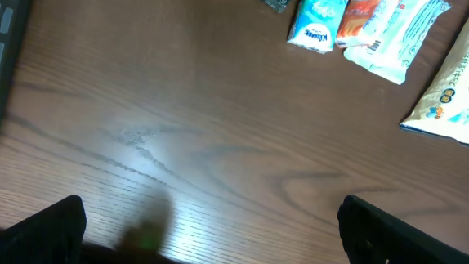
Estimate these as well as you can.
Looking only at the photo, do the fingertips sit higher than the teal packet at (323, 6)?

no

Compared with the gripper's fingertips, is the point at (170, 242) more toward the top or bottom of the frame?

bottom

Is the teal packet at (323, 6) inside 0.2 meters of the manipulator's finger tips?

no

